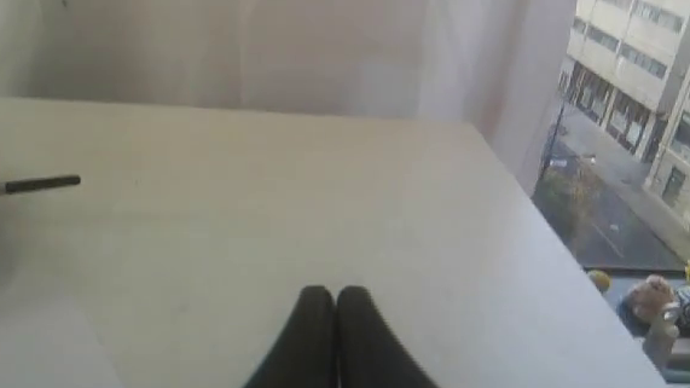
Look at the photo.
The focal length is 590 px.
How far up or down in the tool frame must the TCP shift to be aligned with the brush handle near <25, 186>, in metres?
down by 0.101 m
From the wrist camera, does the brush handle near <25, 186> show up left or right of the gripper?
left
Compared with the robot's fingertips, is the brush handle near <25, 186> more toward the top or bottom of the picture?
top
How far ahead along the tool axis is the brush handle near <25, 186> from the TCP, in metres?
about 0.342 m
